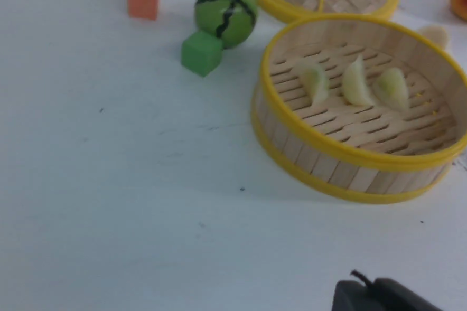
The longest visible dimension of the pale green dumpling at pixel (391, 91) is 4.6 centimeters.
From the lens, the pale green dumpling at pixel (391, 91) is about 50.9 centimeters away.
